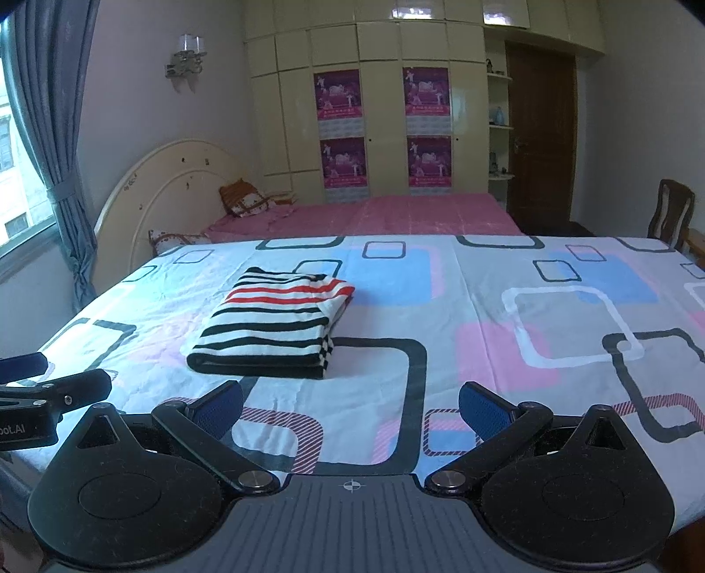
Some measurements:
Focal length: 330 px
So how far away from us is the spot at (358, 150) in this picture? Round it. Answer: 2.60 m
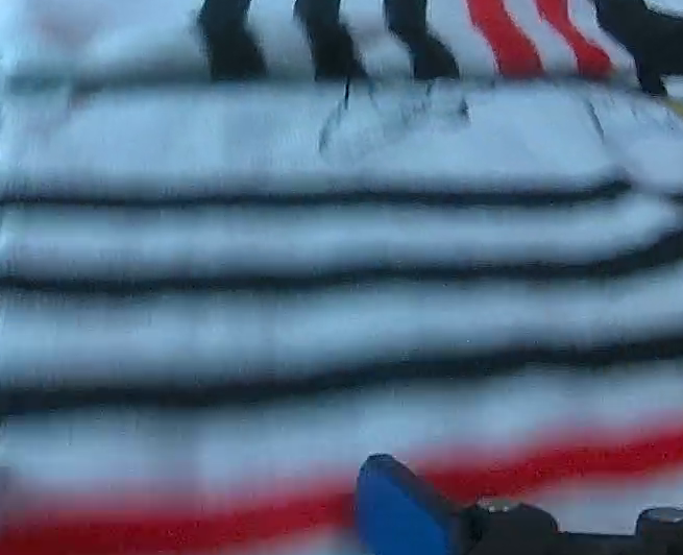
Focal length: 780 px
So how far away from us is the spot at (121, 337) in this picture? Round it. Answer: 0.17 m
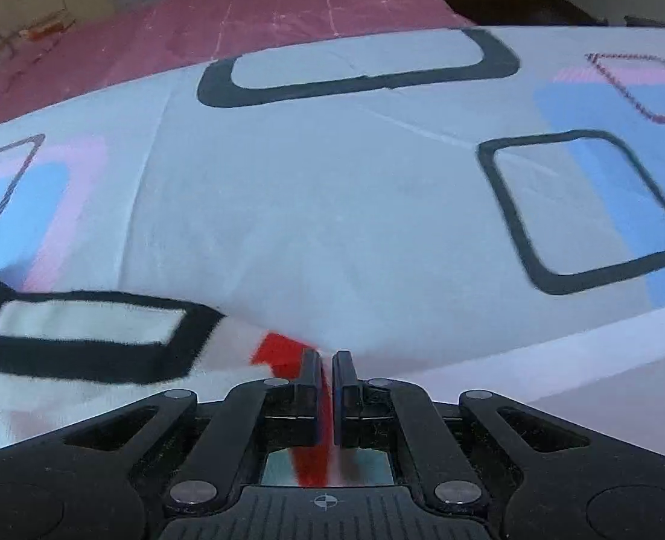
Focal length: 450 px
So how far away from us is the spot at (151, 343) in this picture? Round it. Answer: 0.17 m
